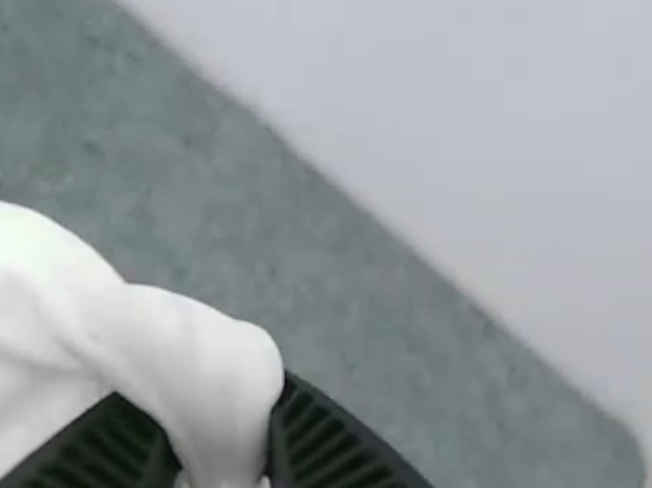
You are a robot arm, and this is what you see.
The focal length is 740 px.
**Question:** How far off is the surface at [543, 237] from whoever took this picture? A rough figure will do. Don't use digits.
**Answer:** forty-eight centimetres

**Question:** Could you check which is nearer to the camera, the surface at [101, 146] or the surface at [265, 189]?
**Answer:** the surface at [101, 146]

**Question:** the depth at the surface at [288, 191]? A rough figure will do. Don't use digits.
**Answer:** forty-three centimetres

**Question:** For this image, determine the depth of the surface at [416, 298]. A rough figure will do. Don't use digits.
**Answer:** forty-seven centimetres

